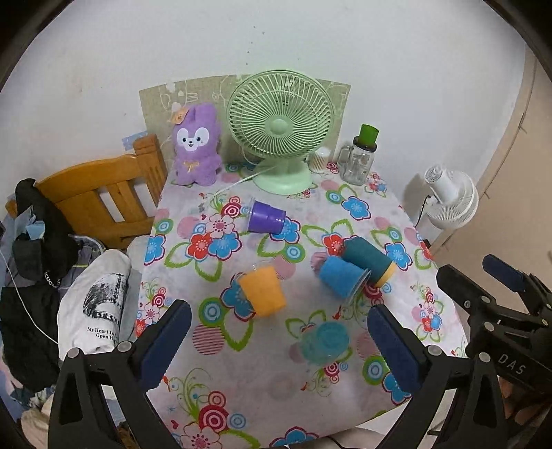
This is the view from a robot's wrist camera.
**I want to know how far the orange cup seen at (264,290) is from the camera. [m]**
Estimated at 0.330 meters.

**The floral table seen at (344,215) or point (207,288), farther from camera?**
The floral table seen at (344,215), by depth.

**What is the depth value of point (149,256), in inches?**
Estimated at 16.1 inches.

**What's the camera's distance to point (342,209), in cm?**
That's 54.0 centimeters.

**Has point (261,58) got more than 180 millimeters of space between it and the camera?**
yep

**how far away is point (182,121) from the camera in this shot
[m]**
Around 0.445 meters.

